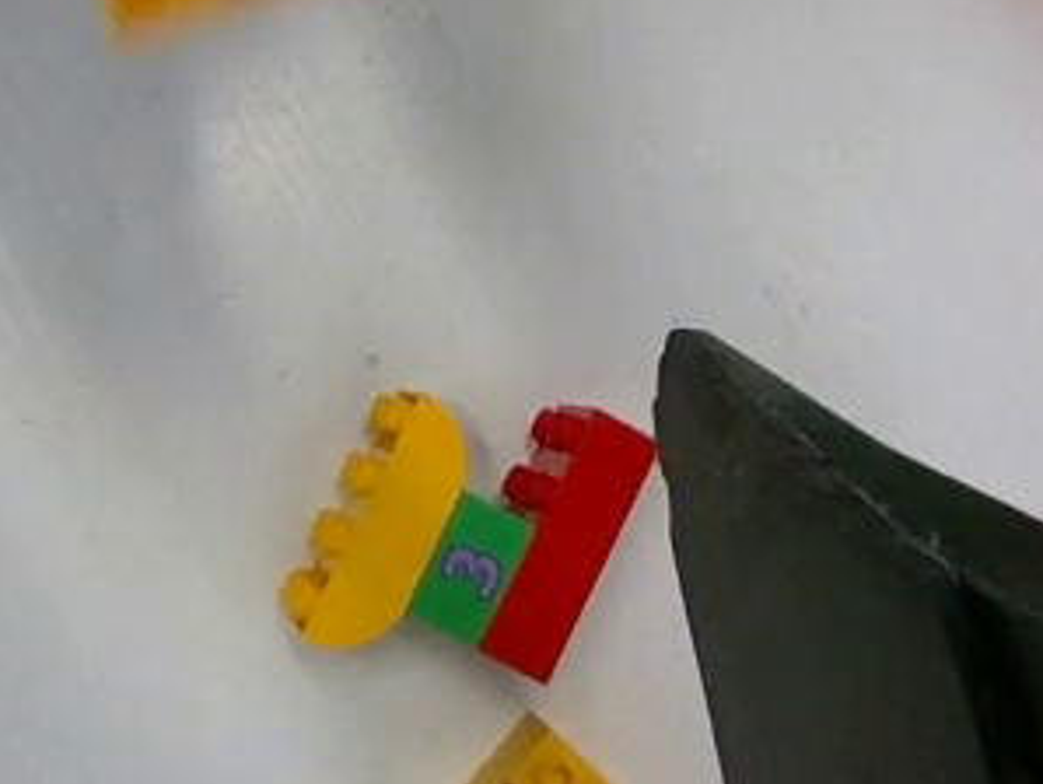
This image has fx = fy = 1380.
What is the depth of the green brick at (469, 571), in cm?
32.2
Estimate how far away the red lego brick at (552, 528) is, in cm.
32.3
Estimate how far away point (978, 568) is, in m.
0.08
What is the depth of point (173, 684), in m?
0.34
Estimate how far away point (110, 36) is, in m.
0.35
